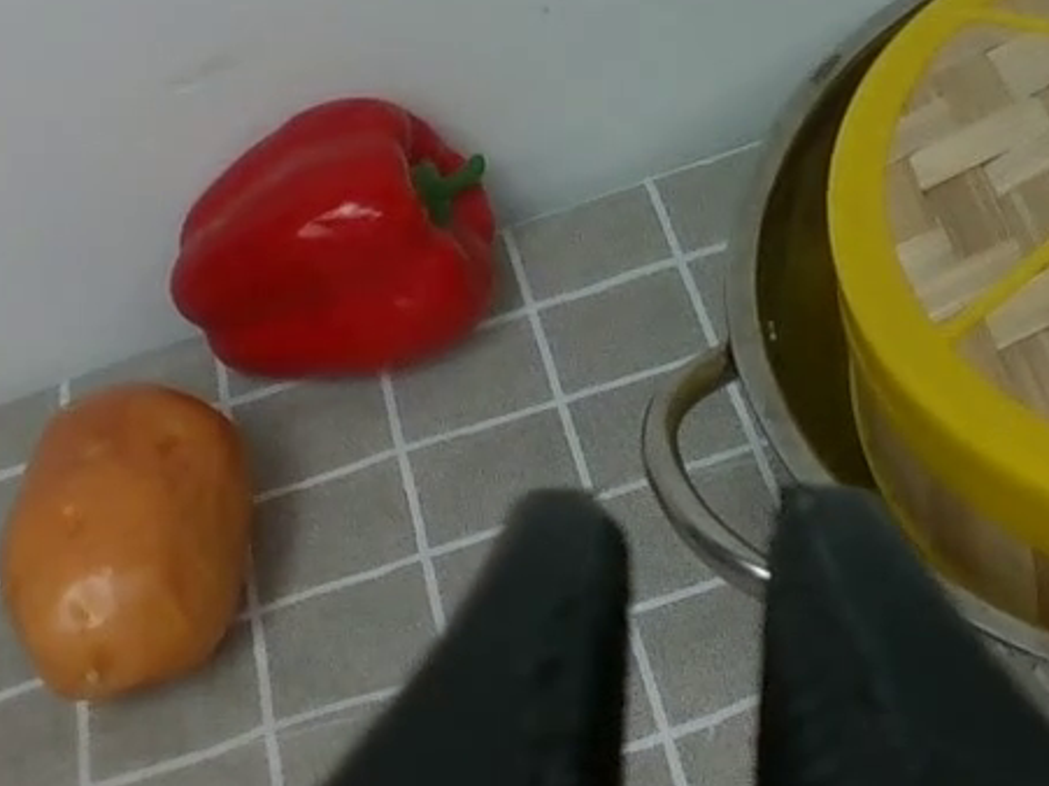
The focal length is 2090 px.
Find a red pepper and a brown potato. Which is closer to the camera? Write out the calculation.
Red pepper: pixel (333, 268), depth ~ 58.0 cm
Brown potato: pixel (129, 519), depth ~ 52.2 cm
Compare the depths: 52.2 < 58.0
Closer to the camera: brown potato
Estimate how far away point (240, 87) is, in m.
0.60
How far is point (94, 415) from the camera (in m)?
0.55
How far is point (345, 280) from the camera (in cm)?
58.1
